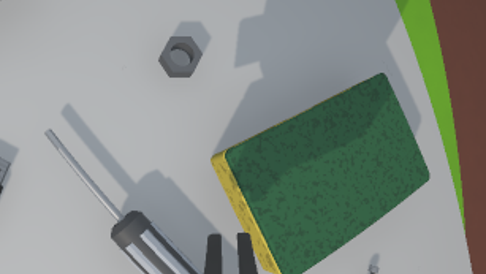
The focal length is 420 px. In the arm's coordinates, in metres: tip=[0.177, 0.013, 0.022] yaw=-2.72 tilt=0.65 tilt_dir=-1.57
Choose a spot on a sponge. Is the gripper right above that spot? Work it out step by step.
Sponge: pixel (322, 176)
Going straight down, the gripper lands at: (201, 231)
Error right in the picture ≈ 0.053 m
Error up in the picture ≈ 0.026 m
Picture right, in the arm's axes = (cos(yaw), sin(yaw)) = (cos(-2.72), sin(-2.72)) = (-0.912, -0.409)
Picture up, in the arm's axes = (-sin(yaw), cos(yaw)) = (0.409, -0.912)
Move = error right · picture right + error up · picture up = 0.053 · (-0.912, -0.409) + 0.026 · (0.409, -0.912) = (-0.038, -0.045) m
Goal = tip + move = (0.177, 0.013) + (-0.038, -0.045) = (0.139, -0.032) m
Length of the move = √((-0.038)² + (-0.045)²) = 0.059 m
Lined up (within 0.02 m)? 0.059 ≥ 0.02, so no
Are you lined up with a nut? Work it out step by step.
Nut: pixel (184, 46)
Going straight down, the gripper lands at: (201, 231)
Error right in the picture ≈ -0.009 m
Error up in the picture ≈ 0.096 m
Picture right, in the arm's axes = (cos(yaw), sin(yaw)) = (cos(-2.72), sin(-2.72)) = (-0.912, -0.409)
Picture up, in the arm's axes = (-sin(yaw), cos(yaw)) = (0.409, -0.912)
Move = error right · picture right + error up · picture up = -0.009 · (-0.912, -0.409) + 0.096 · (0.409, -0.912) = (0.047, -0.084) m
Goal = tip + move = (0.177, 0.013) + (0.047, -0.084) = (0.224, -0.071) m
Length of the move = √(0.047² + (-0.084)²) = 0.096 m
Lined up (within 0.02 m)? 0.096 ≥ 0.02, so no
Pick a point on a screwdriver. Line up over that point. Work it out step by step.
Screwdriver: pixel (155, 254)
Going straight down, the gripper lands at: (201, 231)
Error right in the picture ≈ -0.027 m
Error up in the picture ≈ -0.008 m
Picture right, in the arm's axes = (cos(yaw), sin(yaw)) = (cos(-2.72), sin(-2.72)) = (-0.912, -0.409)
Picture up, in the arm's axes = (-sin(yaw), cos(yaw)) = (0.409, -0.912)
Move = error right · picture right + error up · picture up = -0.027 · (-0.912, -0.409) + (-0.008) · (0.409, -0.912) = (0.021, 0.018) m
Goal = tip + move = (0.177, 0.013) + (0.021, 0.018) = (0.198, 0.031) m
Length of the move = √(0.021² + 0.018²) = 0.028 m
Already lined up (within 0.02 m)? 0.028 ≥ 0.02, so no
